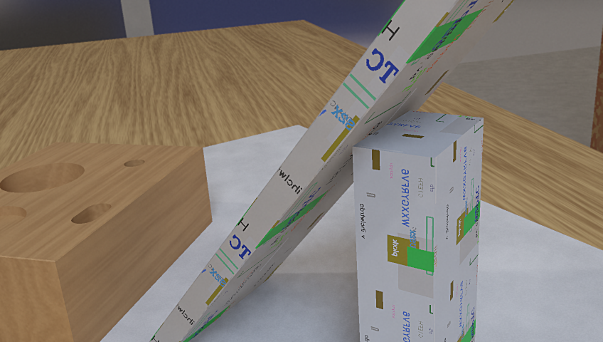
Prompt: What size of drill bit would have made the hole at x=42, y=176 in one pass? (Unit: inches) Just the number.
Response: 2.0

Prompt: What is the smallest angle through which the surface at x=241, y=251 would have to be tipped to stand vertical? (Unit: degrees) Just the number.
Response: 0

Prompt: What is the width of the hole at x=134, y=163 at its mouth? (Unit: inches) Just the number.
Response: 0.5

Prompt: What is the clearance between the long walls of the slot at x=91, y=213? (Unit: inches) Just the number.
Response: 0.6

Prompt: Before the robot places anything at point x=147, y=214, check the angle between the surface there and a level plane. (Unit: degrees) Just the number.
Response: 90

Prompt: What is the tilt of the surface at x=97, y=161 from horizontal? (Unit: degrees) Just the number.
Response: 0

